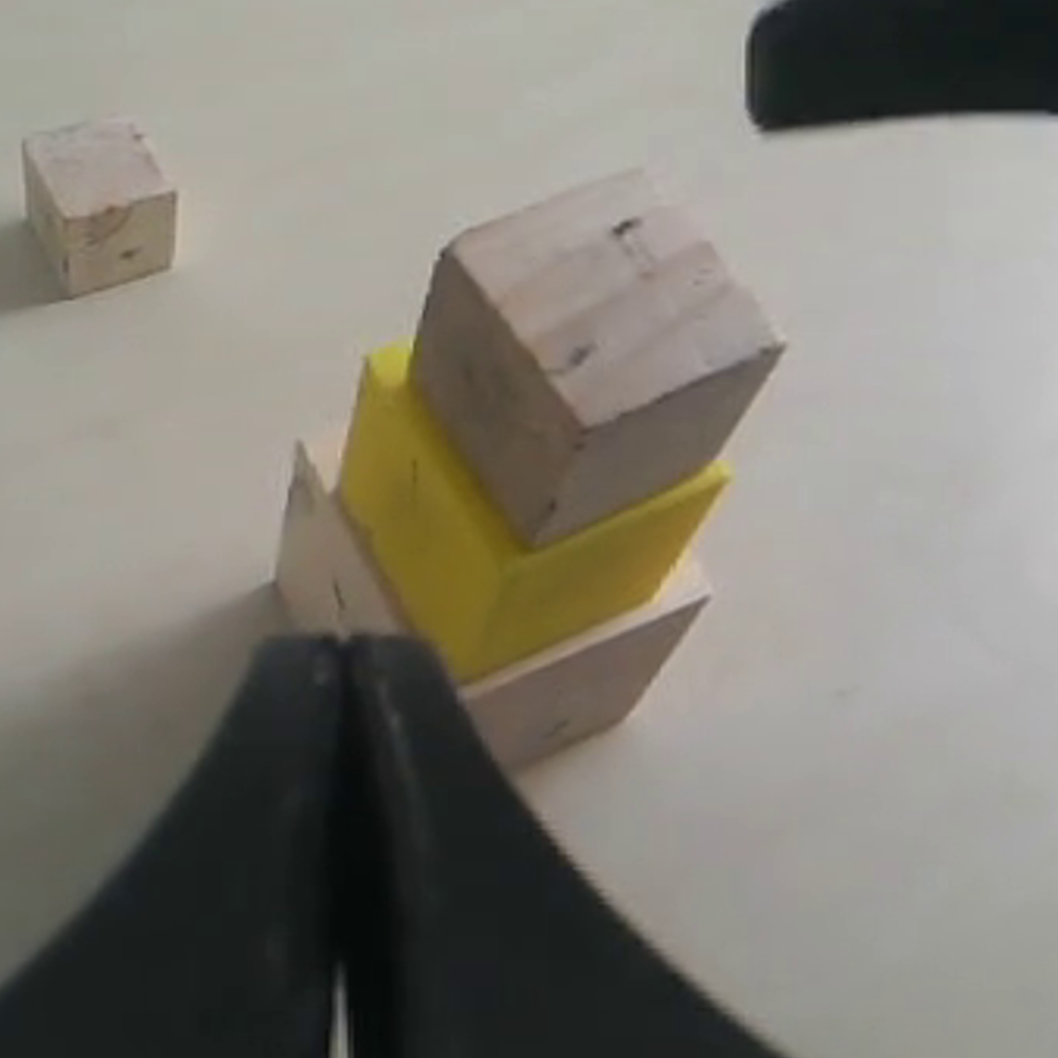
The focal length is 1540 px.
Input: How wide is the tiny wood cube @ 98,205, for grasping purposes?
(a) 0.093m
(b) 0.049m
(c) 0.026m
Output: b
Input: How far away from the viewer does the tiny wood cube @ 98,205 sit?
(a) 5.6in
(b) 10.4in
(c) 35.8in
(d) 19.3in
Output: d
